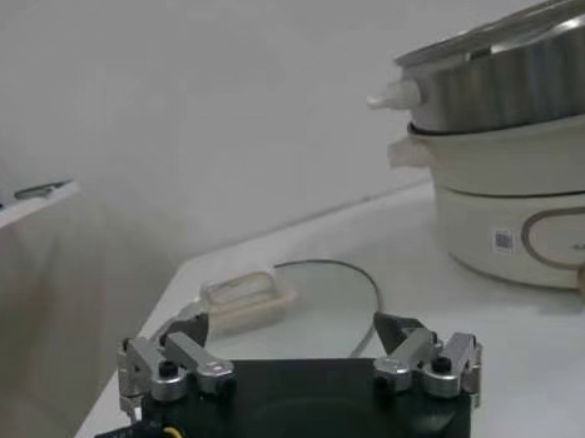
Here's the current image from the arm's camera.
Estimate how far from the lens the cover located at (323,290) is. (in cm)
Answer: Its depth is about 49.2 cm.
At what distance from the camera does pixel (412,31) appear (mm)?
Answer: 670 mm from the camera.
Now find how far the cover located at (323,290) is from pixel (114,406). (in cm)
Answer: Around 25.7 cm, point to point.
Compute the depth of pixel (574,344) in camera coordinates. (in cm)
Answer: Roughly 30.1 cm.
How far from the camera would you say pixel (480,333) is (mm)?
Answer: Somewhere near 342 mm.
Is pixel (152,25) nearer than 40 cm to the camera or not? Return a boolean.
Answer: false
